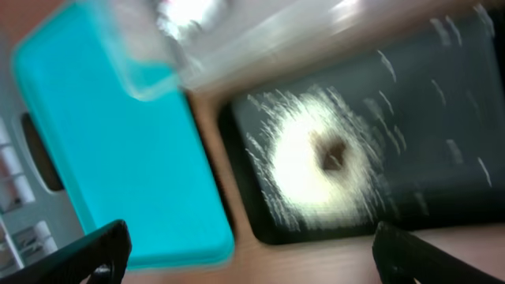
### Tell me how much farther the gripper must advance to line up with the teal tray at (121, 140). I need it in m. Return JSON.
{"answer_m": 0.288}

### Compute the lateral displacement of the teal tray at (121, 140) from the center of the fingertips. I need it in m. Return JSON. Positive means right.
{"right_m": -0.202}

